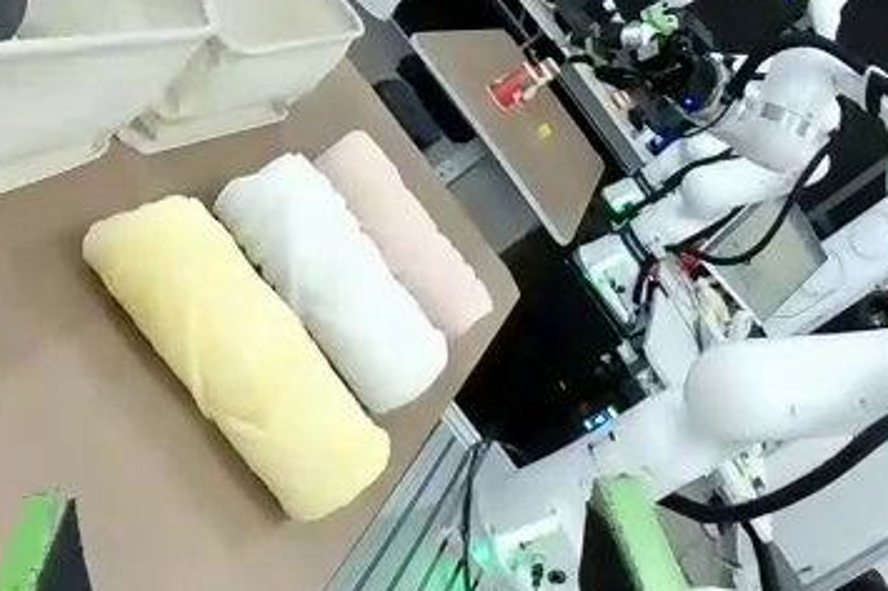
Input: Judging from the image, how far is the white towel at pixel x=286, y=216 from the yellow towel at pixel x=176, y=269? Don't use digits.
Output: Six inches
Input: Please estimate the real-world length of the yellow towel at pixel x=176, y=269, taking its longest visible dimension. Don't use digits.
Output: Eight inches
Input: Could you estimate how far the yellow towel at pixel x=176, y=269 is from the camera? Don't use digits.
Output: Twenty-one inches
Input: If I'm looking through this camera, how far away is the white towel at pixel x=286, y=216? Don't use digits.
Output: Twenty-six inches
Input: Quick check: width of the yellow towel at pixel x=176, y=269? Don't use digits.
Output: Three inches
